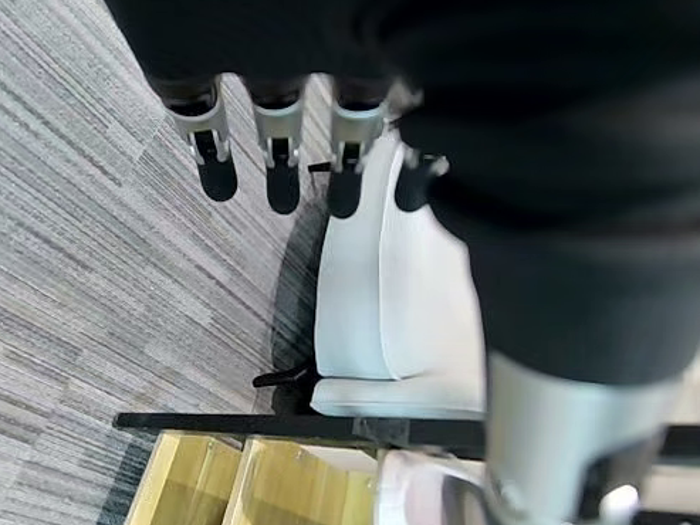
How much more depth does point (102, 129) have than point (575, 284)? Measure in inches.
27.6
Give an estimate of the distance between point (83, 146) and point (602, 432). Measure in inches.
33.2
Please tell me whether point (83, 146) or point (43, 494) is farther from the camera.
point (83, 146)
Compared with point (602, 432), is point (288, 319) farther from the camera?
yes
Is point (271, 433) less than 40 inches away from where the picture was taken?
yes
